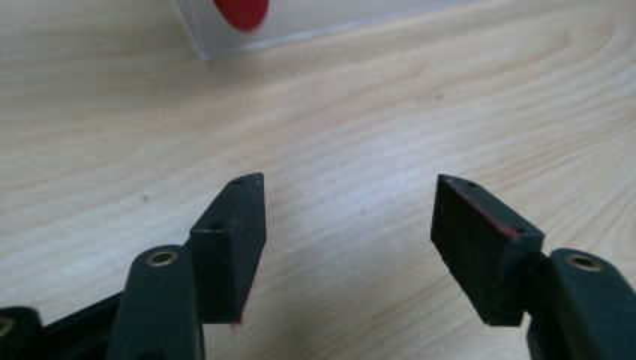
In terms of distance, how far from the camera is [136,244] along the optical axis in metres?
0.138

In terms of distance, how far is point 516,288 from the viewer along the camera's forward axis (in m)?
0.078

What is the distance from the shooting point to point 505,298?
0.259ft

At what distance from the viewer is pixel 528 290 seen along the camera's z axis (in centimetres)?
7.7

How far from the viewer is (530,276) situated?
7.6 centimetres

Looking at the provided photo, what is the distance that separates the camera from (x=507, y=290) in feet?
0.257

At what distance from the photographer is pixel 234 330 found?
13.6 centimetres
